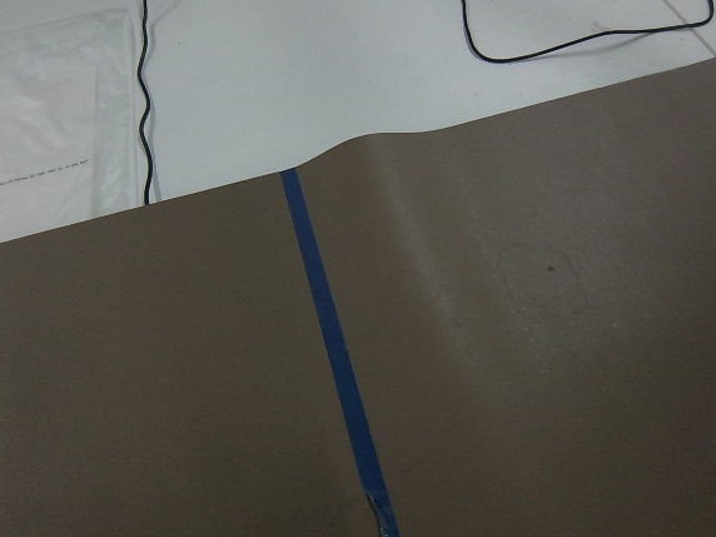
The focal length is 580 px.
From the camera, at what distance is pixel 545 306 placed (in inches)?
11.65

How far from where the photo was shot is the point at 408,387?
0.279m

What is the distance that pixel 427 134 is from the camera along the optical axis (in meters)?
0.364

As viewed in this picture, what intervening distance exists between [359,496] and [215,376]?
0.094 m

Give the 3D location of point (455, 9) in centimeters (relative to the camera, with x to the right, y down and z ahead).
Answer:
(10.0, -26.6, 60.1)

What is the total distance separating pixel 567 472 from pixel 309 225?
0.608ft

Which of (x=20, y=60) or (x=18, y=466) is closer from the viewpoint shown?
(x=18, y=466)

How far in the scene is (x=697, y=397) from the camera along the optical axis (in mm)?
264

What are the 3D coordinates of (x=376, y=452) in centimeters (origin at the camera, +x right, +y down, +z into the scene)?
(0.8, 8.4, 26.4)

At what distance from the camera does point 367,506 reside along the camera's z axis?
252 millimetres

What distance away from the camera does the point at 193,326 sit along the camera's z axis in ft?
1.014

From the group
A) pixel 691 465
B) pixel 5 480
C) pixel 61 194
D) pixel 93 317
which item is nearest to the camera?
pixel 691 465

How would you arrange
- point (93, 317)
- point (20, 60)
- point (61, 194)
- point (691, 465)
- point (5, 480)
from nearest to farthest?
point (691, 465), point (5, 480), point (93, 317), point (61, 194), point (20, 60)

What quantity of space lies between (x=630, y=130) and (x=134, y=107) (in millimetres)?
438

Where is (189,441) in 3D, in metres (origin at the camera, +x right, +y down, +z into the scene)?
(-0.080, 0.082, 0.276)

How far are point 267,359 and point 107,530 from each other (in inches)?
4.03

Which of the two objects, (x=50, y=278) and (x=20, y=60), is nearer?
(x=50, y=278)

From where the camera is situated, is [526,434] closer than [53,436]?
Yes

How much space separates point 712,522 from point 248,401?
0.210m

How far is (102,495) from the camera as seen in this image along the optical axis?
0.266 metres

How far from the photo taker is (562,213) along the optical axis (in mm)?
325

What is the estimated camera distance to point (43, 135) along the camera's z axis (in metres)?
0.552

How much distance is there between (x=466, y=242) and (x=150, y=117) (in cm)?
36.8
